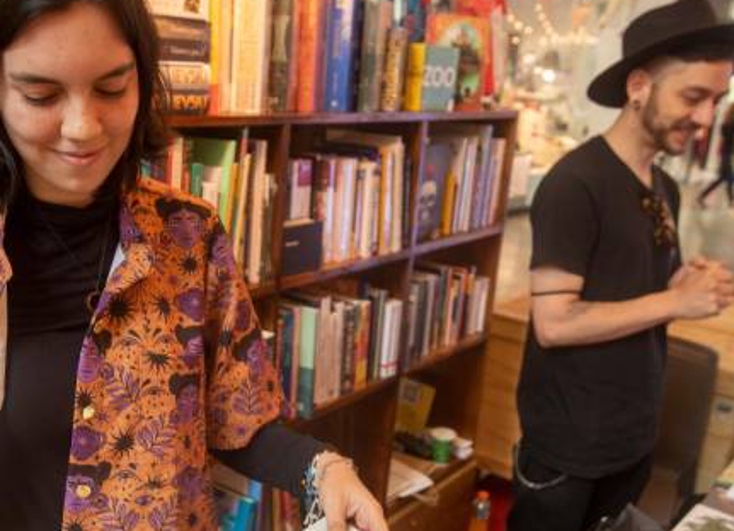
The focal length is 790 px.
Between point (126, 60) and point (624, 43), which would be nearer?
point (126, 60)

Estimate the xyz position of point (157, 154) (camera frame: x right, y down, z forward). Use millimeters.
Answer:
(-286, -150, 1081)

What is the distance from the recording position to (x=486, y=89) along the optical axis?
2649 mm

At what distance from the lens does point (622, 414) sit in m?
1.77

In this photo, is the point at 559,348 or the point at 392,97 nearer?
the point at 559,348

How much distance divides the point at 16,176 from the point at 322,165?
3.93 ft

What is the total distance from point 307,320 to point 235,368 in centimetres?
99

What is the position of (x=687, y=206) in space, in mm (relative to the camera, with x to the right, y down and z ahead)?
(4332, -766, 10979)

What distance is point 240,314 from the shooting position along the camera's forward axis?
1.11 meters

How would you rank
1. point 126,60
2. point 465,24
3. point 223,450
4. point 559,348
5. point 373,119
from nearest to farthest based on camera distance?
point 126,60 → point 223,450 → point 559,348 → point 373,119 → point 465,24

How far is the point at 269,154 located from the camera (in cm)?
196

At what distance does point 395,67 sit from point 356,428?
3.82ft

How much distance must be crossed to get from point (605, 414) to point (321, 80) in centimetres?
105

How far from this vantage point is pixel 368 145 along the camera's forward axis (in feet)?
7.58

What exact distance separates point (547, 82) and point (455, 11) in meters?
5.85

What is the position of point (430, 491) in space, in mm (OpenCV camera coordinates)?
(214, 770, 2622)

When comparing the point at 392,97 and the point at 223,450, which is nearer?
the point at 223,450

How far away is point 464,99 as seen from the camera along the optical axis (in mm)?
2618

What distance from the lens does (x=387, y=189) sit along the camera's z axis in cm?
230

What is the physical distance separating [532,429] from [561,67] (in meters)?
7.04

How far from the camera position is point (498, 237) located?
2937 millimetres

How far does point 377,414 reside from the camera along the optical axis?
8.39 feet

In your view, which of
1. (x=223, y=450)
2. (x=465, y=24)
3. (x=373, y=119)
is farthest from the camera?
(x=465, y=24)
